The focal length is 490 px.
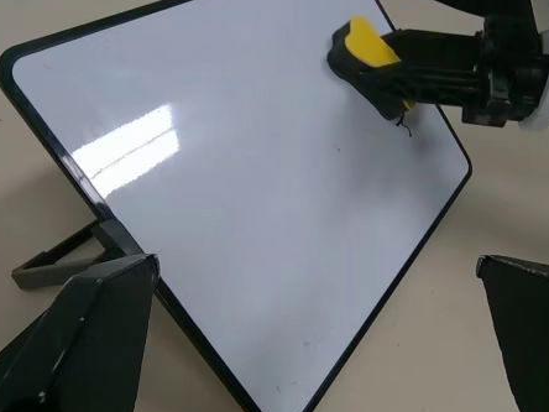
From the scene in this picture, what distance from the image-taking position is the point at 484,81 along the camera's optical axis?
0.227 meters

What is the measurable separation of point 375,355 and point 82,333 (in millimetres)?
157

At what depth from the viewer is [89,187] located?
14.2cm

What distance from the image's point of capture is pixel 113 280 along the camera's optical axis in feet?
0.250

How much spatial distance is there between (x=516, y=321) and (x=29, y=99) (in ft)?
0.446

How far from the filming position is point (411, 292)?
228 millimetres

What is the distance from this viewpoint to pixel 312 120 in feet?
0.727

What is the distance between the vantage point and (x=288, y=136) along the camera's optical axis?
0.208 meters

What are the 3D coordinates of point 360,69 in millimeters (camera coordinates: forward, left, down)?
(244, -43, -67)

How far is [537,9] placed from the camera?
0.212 m

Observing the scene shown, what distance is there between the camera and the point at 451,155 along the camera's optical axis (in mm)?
301

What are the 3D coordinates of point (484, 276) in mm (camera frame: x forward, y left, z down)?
(98, -43, 14)

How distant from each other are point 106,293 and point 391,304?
0.170 meters

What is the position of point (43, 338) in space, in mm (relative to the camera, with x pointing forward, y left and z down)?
(62, 30, 17)

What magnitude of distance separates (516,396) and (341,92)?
0.183 meters

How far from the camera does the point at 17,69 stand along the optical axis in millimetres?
141

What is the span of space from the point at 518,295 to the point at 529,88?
17.1 cm

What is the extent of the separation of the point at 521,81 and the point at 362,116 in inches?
2.91
